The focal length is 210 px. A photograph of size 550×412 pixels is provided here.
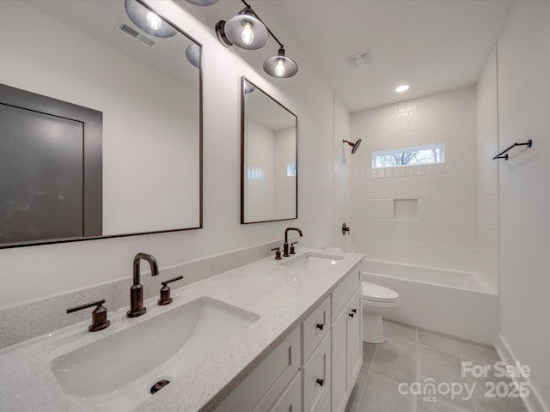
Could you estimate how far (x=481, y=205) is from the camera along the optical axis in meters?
2.36

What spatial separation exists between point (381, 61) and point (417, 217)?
194cm

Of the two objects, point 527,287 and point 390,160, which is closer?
point 527,287

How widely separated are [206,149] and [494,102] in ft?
8.38

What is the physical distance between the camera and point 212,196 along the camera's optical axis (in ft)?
3.69

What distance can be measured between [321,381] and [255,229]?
33.1 inches

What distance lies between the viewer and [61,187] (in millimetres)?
639

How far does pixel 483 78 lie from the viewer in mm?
2244

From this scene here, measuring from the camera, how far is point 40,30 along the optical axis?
0.61m

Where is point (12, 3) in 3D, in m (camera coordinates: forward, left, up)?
(0.57, 0.70, 0.54)

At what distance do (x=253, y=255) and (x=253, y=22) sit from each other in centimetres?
123

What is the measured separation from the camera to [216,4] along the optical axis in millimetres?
1130

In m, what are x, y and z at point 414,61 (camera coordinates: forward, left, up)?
(2.11, -1.38, 1.43)

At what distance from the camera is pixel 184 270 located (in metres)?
0.94

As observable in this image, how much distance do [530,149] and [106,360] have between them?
2295mm

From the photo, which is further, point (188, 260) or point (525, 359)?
point (525, 359)

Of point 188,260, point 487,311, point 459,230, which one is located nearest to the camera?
point 188,260

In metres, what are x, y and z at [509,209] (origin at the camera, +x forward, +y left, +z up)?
(1.65, -1.80, -0.02)

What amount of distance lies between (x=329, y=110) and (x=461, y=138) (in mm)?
1632

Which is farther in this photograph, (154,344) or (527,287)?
(527,287)

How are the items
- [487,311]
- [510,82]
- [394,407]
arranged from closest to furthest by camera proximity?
[394,407] → [510,82] → [487,311]

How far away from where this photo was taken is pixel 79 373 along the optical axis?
1.77 ft

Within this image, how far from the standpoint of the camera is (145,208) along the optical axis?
85 cm
